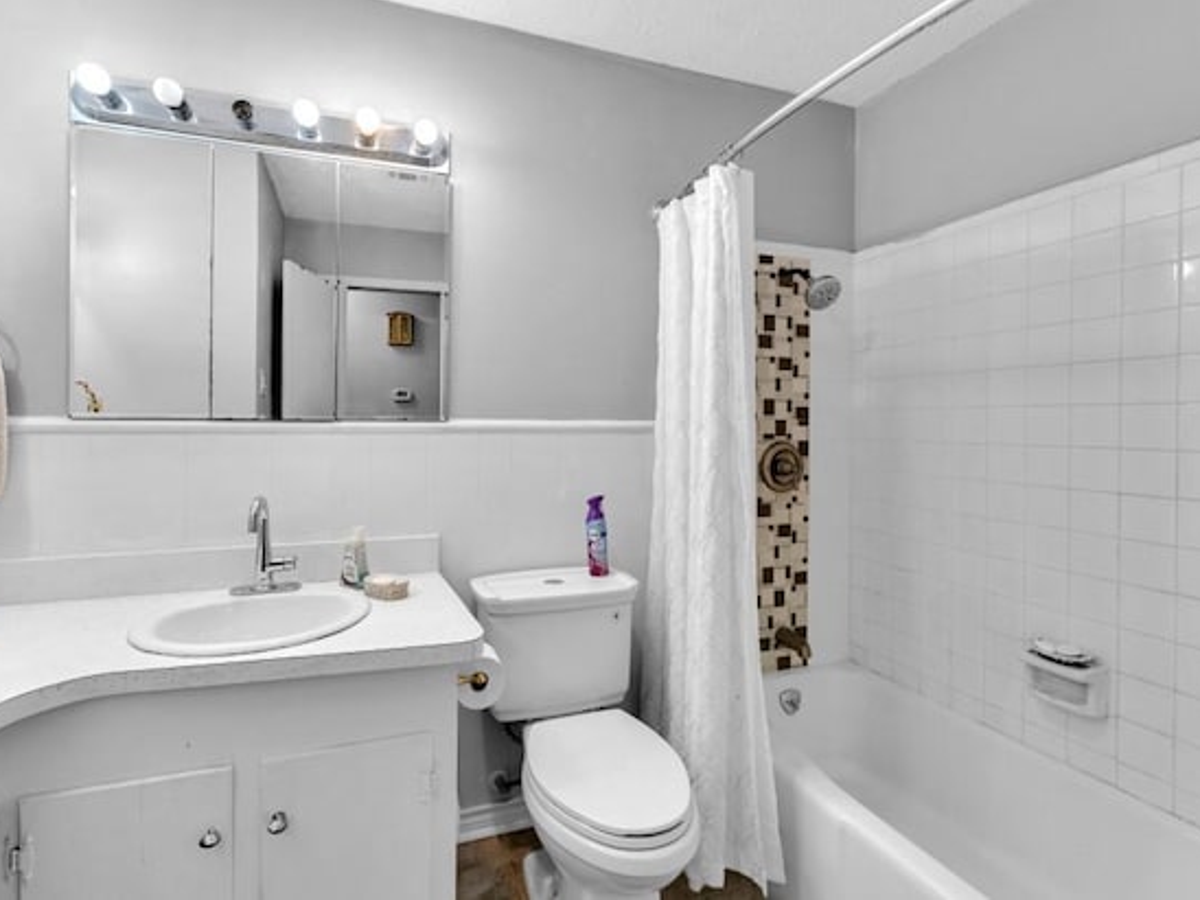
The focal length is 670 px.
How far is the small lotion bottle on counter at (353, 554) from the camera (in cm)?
172.0
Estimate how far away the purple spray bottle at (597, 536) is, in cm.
193.6
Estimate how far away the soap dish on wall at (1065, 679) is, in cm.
169.1
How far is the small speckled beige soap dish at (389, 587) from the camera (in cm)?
161.8
